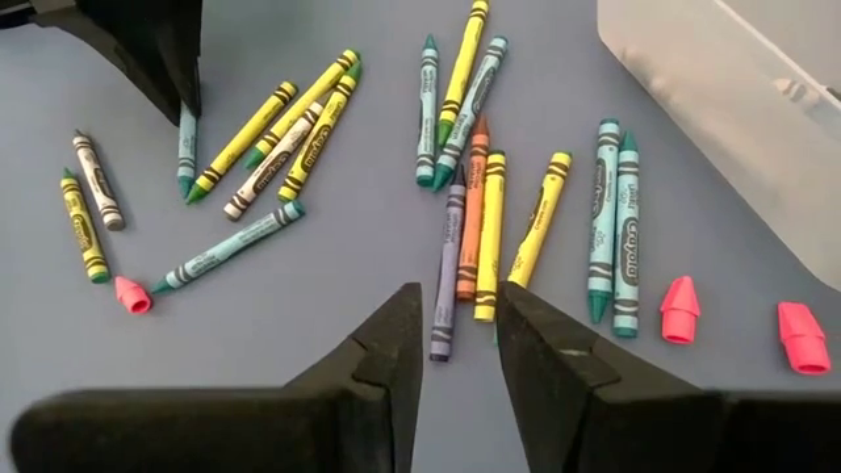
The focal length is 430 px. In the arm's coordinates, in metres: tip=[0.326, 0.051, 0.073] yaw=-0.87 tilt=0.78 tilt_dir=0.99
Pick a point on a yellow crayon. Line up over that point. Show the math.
Yellow crayon: pixel (494, 171)
Spot straight below the gripper: (495, 345)
Error right in the picture ≈ 0.005 m
Error up in the picture ≈ 0.077 m
Picture right, in the arm's axes = (cos(yaw), sin(yaw)) = (cos(-0.87), sin(-0.87)) = (0.645, -0.764)
Picture up, in the arm's axes = (-sin(yaw), cos(yaw)) = (0.764, 0.645)
Move = error right × picture right + error up × picture up = 0.005 × (0.645, -0.764) + 0.077 × (0.764, 0.645) = (0.062, 0.046) m
Goal = tip + move = (0.326, 0.051) + (0.062, 0.046) = (0.388, 0.097) m
Length of the move = √(0.062² + 0.046²) = 0.077 m
Lined up before the move (within 0.02 m)? 0.077 ≥ 0.02, so no
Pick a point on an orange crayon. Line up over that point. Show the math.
Orange crayon: pixel (468, 262)
Spot straight below the gripper: (495, 345)
Error right in the picture ≈ -0.009 m
Error up in the picture ≈ 0.035 m
Picture right, in the arm's axes = (cos(yaw), sin(yaw)) = (cos(-0.87), sin(-0.87)) = (0.645, -0.764)
Picture up, in the arm's axes = (-sin(yaw), cos(yaw)) = (0.764, 0.645)
Move = error right × picture right + error up × picture up = -0.009 × (0.645, -0.764) + 0.035 × (0.764, 0.645) = (0.021, 0.029) m
Goal = tip + move = (0.326, 0.051) + (0.021, 0.029) = (0.347, 0.080) m
Length of the move = √(0.021² + 0.029²) = 0.036 m
Lined up before the move (within 0.02 m)? 0.036 ≥ 0.02, so no
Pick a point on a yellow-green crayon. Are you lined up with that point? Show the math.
Yellow-green crayon: pixel (74, 201)
Spot straight below the gripper: (495, 345)
Error right in the picture ≈ -0.242 m
Error up in the picture ≈ 0.087 m
Picture right, in the arm's axes = (cos(yaw), sin(yaw)) = (cos(-0.87), sin(-0.87)) = (0.645, -0.764)
Picture up, in the arm's axes = (-sin(yaw), cos(yaw)) = (0.764, 0.645)
Move = error right × picture right + error up × picture up = -0.242 × (0.645, -0.764) + 0.087 × (0.764, 0.645) = (-0.090, 0.241) m
Goal = tip + move = (0.326, 0.051) + (-0.090, 0.241) = (0.236, 0.292) m
Length of the move = √((-0.090)² + 0.241²) = 0.257 m
Lined up (within 0.02 m)? 0.257 ≥ 0.02, so no
